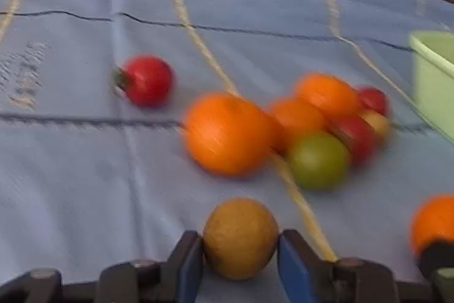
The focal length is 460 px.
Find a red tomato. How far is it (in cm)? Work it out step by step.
Location: (145, 78)
Endpoints: (129, 61), (165, 100)
Span in the image = sqrt((165 - 129)**2 + (100 - 61)**2) = 53 px
Real span ~ 2.9 cm
Depth = focal length * real span / span in the image = 460 * 2.9 / 53 = 25.2 cm
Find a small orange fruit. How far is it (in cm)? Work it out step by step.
Location: (227, 131)
Endpoints: (183, 123), (271, 147)
Span in the image = sqrt((271 - 183)**2 + (147 - 123)**2) = 91 px
Real span ~ 4.2 cm
Depth = focal length * real span / span in the image = 460 * 4.2 / 91 = 21.2 cm
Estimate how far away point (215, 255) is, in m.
0.14
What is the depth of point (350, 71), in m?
0.35
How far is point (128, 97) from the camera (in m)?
0.24
